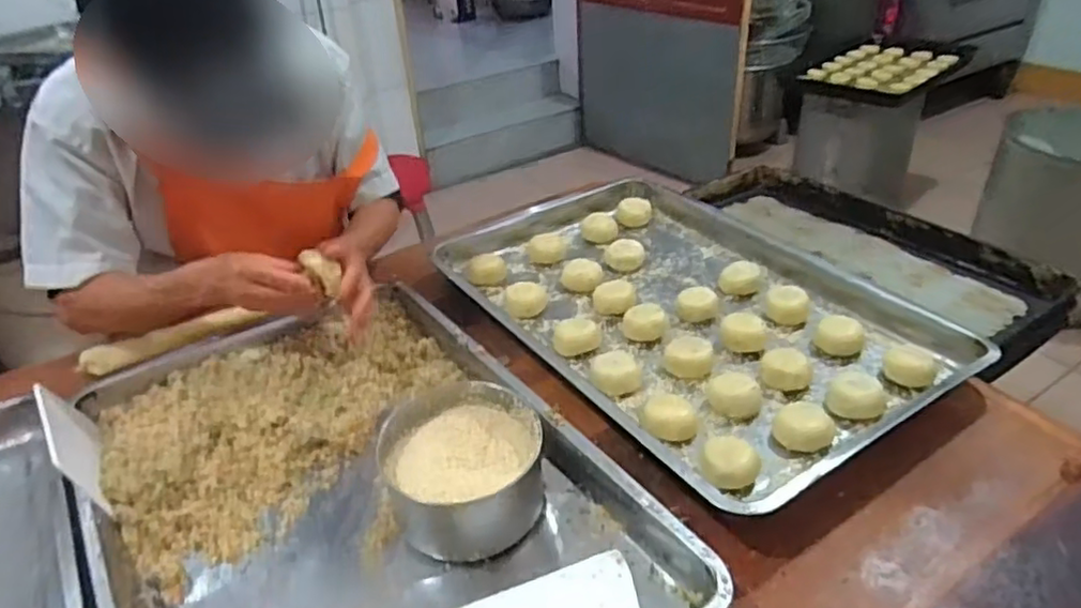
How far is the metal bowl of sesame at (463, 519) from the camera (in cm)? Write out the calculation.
Opposite edges: (459, 381), (459, 562)
Physical size ~ 16.3 cm
Size in pixels = 562 - 381 = 181 px
Focal length ~ 710 px
Distance from the camera = focal length * physical size / size in pixels = 710 * 16.3 / 181 = 63.9 cm
